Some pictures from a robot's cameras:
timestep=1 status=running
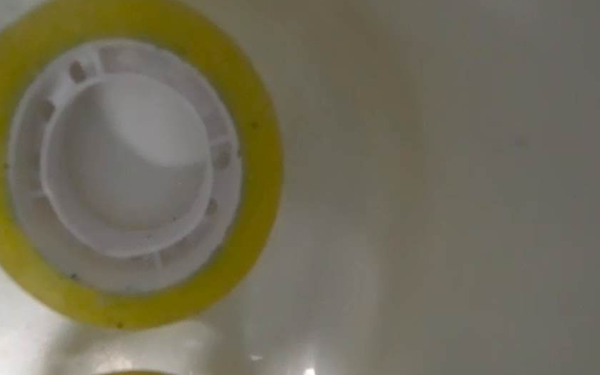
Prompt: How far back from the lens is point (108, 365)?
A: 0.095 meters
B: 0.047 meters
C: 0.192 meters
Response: A: 0.095 meters

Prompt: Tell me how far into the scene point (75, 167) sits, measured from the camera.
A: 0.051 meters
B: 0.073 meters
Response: B: 0.073 meters

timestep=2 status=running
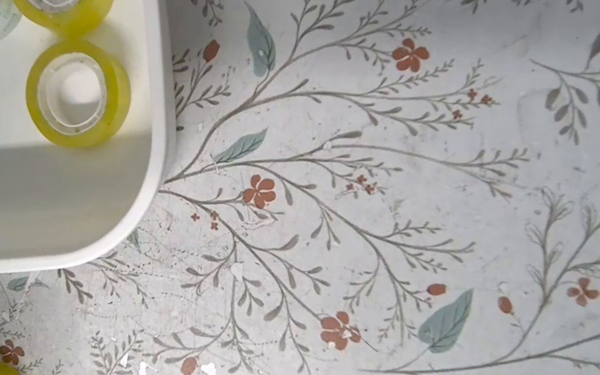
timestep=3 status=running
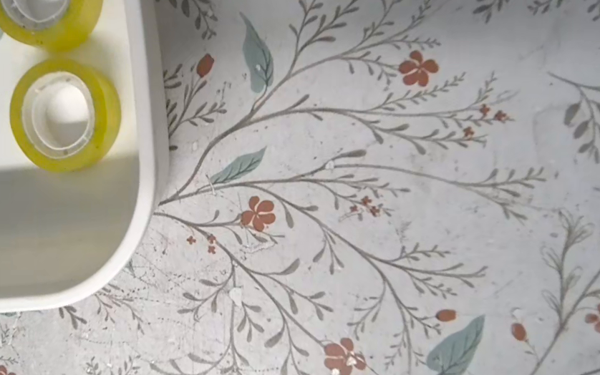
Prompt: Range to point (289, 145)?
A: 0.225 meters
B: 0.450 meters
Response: A: 0.225 meters

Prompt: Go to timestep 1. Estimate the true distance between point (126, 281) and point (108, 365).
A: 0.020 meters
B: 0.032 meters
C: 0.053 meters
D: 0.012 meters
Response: B: 0.032 meters

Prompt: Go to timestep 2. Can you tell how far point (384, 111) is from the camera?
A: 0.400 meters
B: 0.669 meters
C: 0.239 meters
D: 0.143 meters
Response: C: 0.239 meters

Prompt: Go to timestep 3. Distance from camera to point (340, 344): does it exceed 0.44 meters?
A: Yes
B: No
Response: B: No

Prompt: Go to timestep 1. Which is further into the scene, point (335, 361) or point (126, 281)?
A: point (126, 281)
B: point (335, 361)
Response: B: point (335, 361)

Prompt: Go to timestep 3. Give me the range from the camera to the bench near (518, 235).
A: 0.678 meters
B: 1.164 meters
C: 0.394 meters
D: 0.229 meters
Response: D: 0.229 meters

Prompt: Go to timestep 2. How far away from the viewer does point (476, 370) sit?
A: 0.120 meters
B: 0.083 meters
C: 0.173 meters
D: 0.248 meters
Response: D: 0.248 meters

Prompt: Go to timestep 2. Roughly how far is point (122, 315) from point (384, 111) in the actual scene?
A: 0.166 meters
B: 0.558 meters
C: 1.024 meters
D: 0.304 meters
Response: A: 0.166 meters

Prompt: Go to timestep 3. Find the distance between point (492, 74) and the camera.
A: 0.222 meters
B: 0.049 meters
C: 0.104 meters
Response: A: 0.222 meters

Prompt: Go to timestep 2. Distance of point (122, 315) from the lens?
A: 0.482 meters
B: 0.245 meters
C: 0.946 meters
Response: B: 0.245 meters

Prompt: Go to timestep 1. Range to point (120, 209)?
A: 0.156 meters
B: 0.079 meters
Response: B: 0.079 meters

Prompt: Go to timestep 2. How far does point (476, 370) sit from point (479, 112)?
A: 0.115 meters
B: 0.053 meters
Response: A: 0.115 meters

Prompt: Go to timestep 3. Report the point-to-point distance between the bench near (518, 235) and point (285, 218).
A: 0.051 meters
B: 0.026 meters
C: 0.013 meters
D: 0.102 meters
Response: D: 0.102 meters

